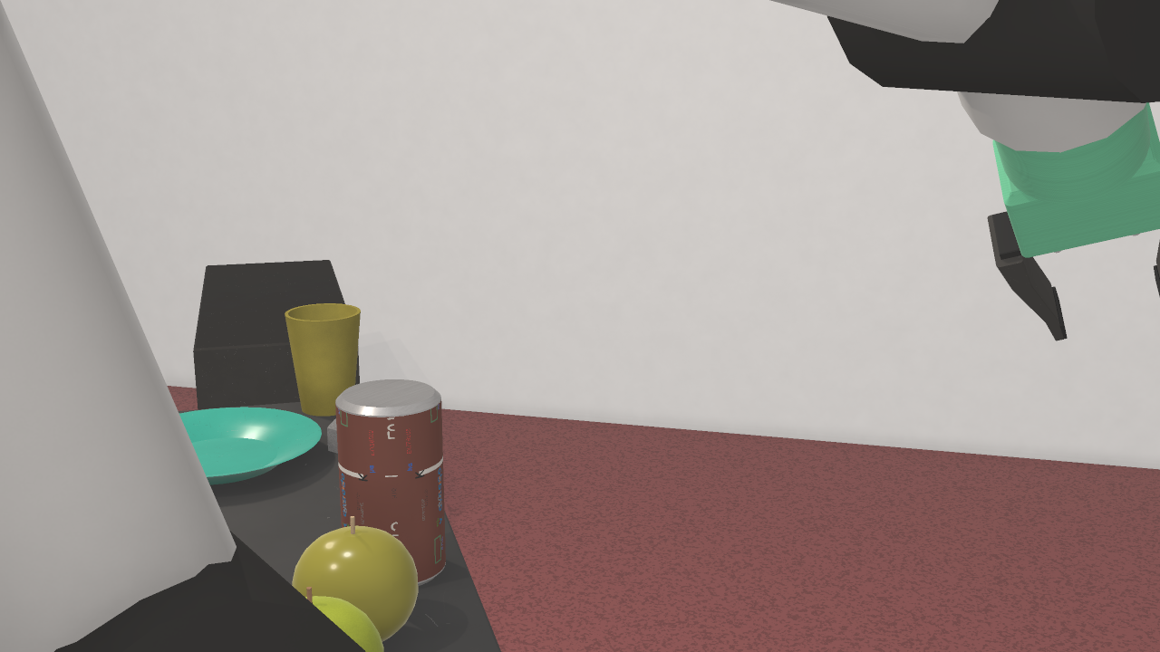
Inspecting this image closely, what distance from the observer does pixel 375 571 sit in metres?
0.670

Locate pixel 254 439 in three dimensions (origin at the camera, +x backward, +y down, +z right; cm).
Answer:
(-102.1, 9.6, -27.5)

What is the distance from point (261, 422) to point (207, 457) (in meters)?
0.069

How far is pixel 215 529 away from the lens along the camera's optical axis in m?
0.337

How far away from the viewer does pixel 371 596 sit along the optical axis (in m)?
0.666

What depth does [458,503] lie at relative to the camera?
2.988 metres

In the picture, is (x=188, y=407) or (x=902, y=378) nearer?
(x=902, y=378)

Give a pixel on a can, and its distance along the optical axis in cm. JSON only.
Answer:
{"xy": [394, 465], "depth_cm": 74.0}

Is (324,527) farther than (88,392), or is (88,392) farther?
(324,527)

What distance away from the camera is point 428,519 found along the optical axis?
0.761 m

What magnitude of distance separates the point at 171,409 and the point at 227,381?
1.946 m

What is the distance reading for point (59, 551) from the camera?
298mm

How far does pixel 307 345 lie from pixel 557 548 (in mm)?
1747

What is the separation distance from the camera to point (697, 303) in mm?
3421

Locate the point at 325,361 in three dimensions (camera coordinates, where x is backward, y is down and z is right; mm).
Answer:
(-1075, 32, -226)

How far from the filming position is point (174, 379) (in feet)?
12.806

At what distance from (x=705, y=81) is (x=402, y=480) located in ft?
8.757
